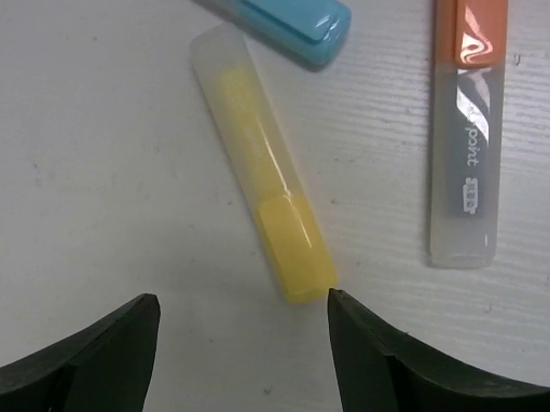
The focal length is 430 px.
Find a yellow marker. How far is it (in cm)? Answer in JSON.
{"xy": [223, 65], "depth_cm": 17.4}
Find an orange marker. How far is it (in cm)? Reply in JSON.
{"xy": [469, 10], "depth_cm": 14.7}
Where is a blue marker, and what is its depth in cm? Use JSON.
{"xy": [304, 21], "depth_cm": 15.9}
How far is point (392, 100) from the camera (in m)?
0.171
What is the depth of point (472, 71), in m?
0.152
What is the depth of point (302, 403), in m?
0.192
